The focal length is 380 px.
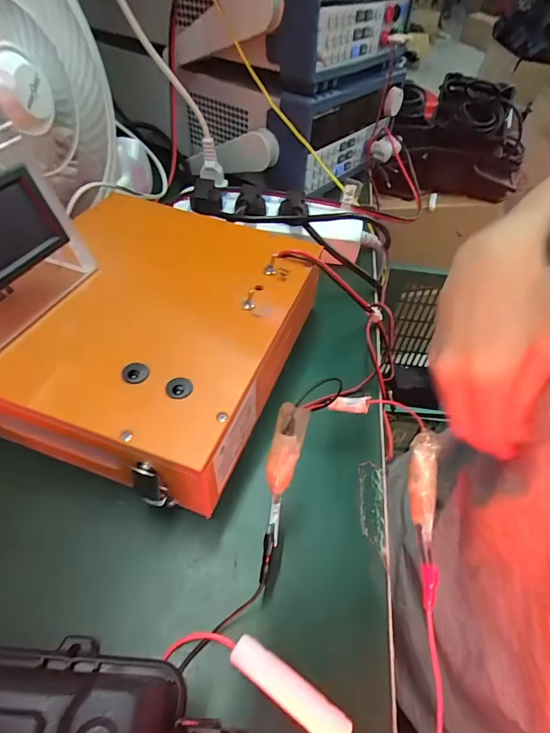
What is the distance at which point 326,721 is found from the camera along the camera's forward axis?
0.476 feet

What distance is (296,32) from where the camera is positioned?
35.6 centimetres

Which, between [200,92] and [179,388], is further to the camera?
[200,92]

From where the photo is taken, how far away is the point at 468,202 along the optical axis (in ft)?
3.372

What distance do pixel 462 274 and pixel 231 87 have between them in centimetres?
33.6

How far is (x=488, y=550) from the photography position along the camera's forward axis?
0.813ft

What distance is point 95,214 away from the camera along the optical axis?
12.17 inches

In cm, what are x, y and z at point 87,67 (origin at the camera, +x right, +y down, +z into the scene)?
(-14.4, -22.9, 31.6)

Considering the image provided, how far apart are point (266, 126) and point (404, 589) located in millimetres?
458

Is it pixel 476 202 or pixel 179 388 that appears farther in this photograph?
pixel 476 202

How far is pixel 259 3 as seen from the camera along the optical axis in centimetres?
35.2

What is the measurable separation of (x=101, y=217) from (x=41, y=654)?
0.917 feet

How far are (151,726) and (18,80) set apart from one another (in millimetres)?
352

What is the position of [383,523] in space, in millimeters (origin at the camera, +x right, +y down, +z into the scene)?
(62, 90, 211)

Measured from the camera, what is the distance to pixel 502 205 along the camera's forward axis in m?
1.046

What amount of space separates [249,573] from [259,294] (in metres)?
0.165

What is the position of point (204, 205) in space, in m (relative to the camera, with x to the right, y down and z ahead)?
(-0.061, -0.139, 0.346)

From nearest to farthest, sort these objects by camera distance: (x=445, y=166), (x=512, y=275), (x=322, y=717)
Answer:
(x=322, y=717)
(x=512, y=275)
(x=445, y=166)

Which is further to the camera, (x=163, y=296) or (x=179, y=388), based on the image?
(x=163, y=296)

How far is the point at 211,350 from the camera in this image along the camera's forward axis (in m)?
0.261

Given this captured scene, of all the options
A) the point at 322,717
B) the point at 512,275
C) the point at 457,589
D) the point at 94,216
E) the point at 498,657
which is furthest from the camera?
the point at 94,216

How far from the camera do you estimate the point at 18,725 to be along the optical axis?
3.64 inches
